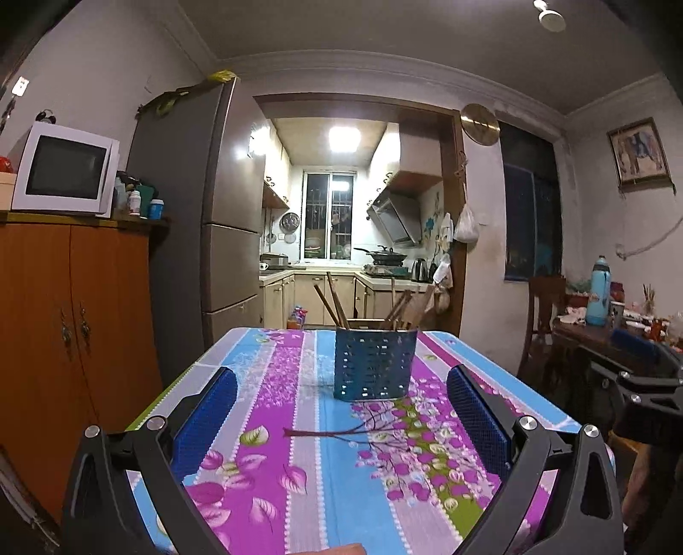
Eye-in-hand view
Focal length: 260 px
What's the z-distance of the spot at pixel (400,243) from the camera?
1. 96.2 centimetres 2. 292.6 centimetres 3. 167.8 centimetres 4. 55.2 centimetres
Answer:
2
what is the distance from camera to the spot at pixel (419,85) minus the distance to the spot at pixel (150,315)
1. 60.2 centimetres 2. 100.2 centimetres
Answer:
1
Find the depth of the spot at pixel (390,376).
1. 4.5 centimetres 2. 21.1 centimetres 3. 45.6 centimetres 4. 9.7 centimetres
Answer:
3
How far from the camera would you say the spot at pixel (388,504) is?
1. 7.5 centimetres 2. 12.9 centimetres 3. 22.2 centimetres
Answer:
3
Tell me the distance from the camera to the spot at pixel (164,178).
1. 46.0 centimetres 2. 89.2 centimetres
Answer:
2
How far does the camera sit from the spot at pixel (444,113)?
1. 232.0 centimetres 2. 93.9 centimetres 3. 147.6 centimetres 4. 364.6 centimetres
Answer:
3
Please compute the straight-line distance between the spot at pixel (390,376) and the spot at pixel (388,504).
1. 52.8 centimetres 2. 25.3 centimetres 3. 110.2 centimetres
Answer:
2
